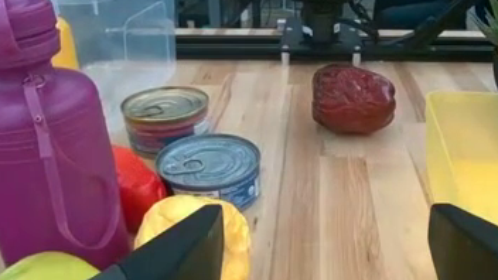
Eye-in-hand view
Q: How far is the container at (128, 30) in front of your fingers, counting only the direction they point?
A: Looks like 38 centimetres.
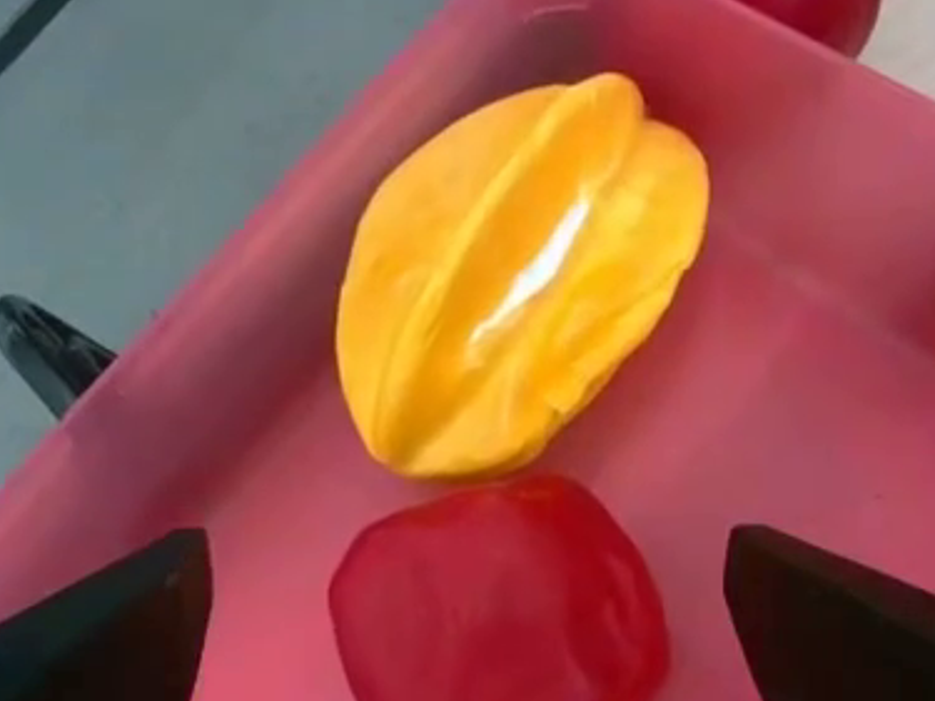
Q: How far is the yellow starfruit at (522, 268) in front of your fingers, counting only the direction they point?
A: Looks like 7 centimetres.
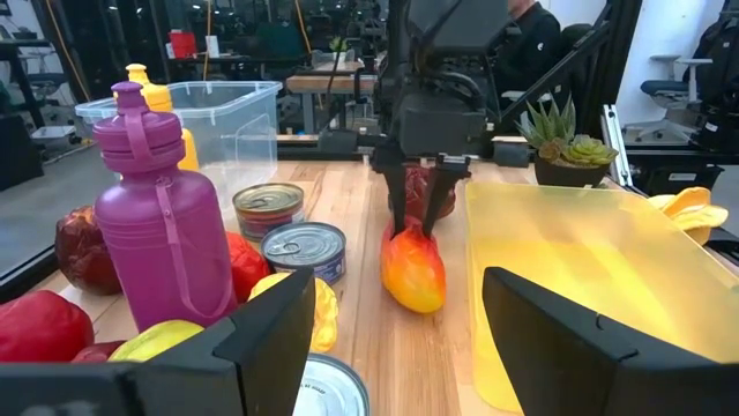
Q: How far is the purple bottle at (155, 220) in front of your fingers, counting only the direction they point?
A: Looks like 10 centimetres.
